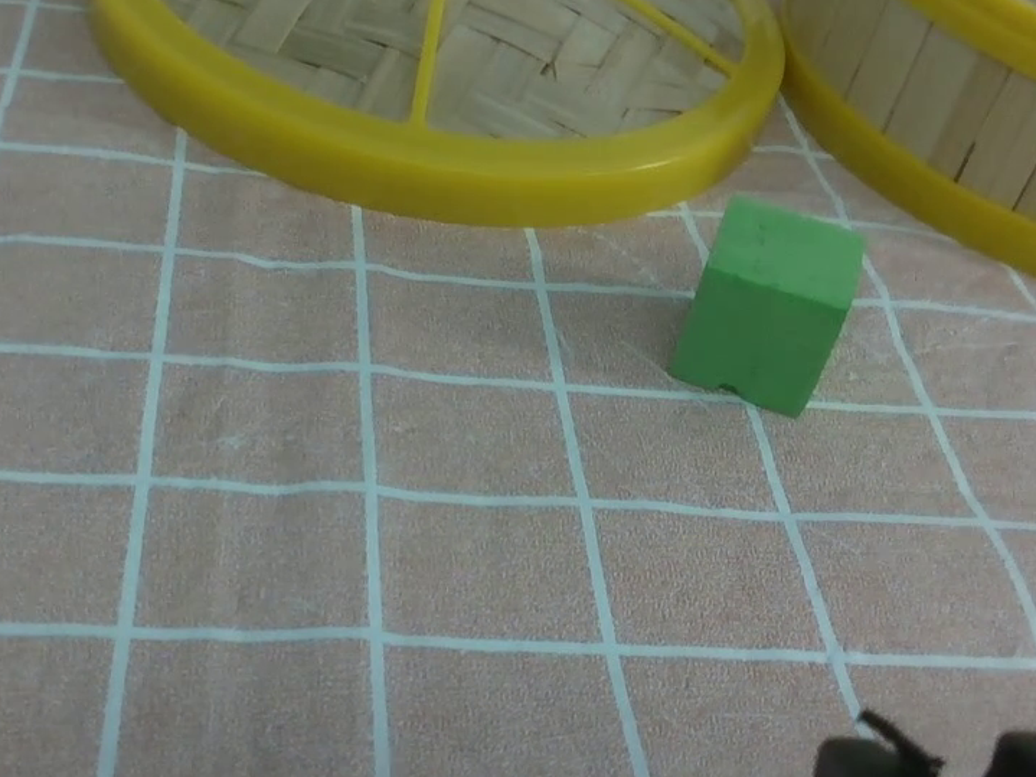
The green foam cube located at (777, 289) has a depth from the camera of 28.9 cm.
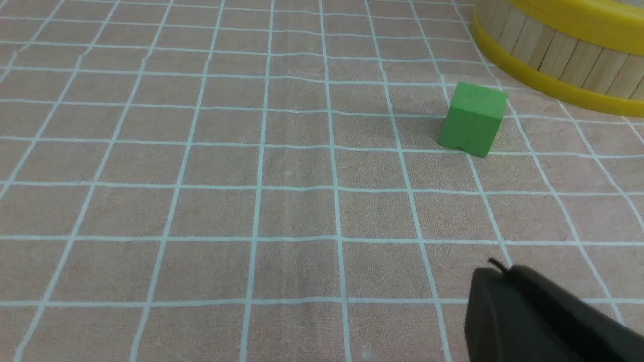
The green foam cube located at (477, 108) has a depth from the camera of 29.1 cm.
